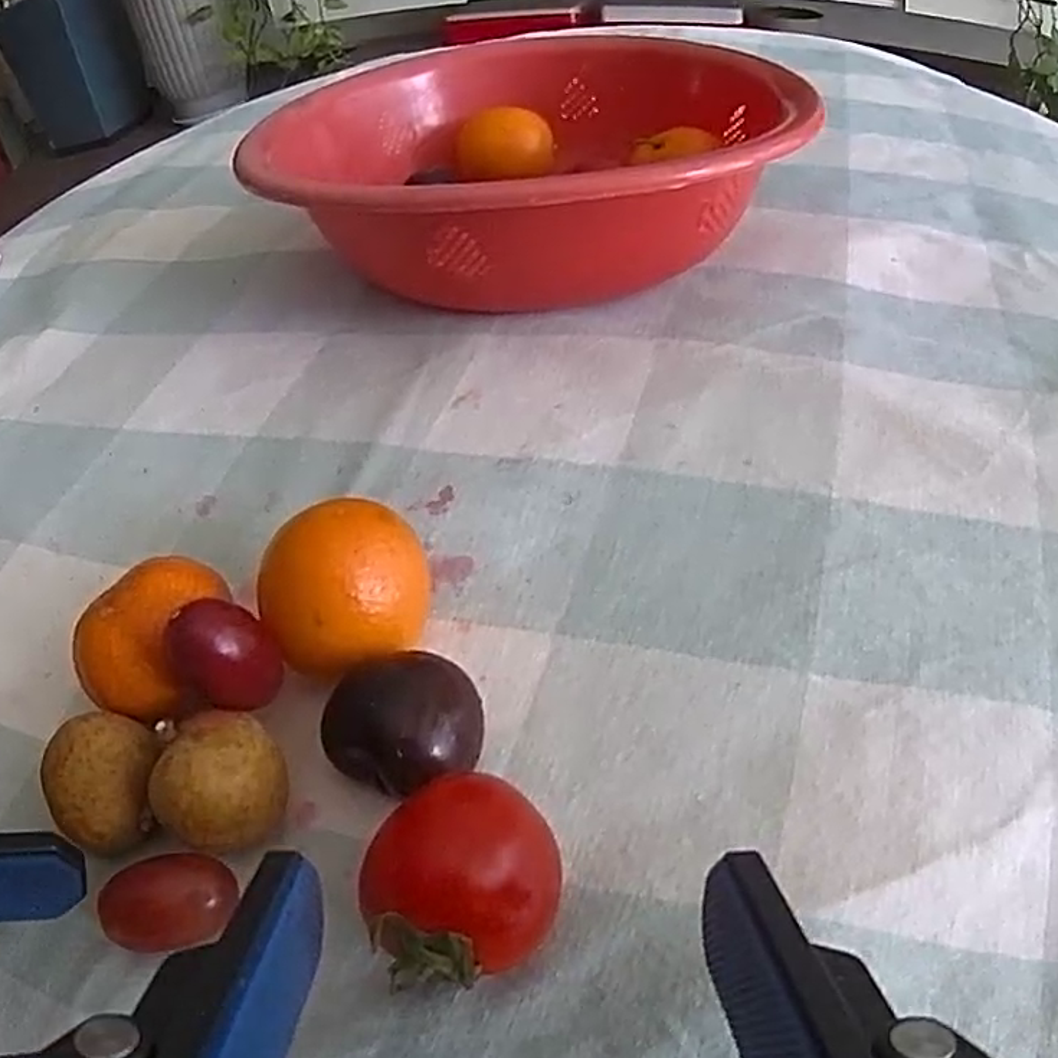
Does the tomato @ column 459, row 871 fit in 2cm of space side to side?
no
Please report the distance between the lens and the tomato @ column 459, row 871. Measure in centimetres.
From the lens, the tomato @ column 459, row 871 is about 12.8cm away.
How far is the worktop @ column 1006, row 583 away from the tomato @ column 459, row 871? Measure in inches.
Straight-line distance, the worktop @ column 1006, row 583 to the tomato @ column 459, row 871: 5.4in.
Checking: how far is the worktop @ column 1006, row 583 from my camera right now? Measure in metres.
The depth of the worktop @ column 1006, row 583 is 0.176m.
